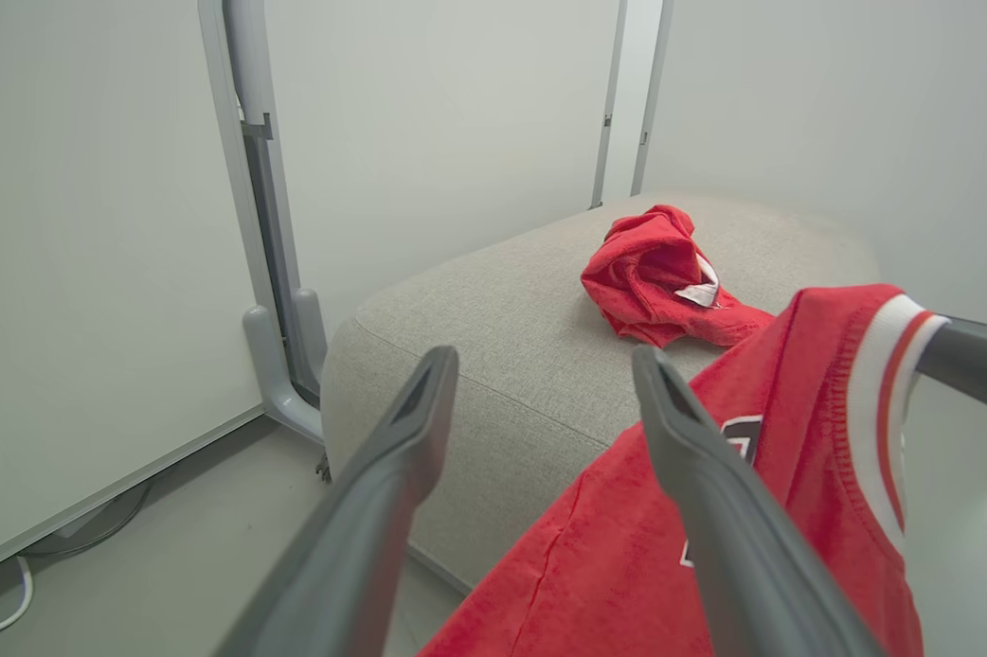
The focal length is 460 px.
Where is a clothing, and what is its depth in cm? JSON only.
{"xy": [650, 277], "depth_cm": 40.9}
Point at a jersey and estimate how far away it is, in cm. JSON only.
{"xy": [827, 348], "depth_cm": 16.2}
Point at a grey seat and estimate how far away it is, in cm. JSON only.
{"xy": [498, 304], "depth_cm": 47.5}
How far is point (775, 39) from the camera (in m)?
1.098
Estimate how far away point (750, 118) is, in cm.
119.9
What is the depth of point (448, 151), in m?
0.907
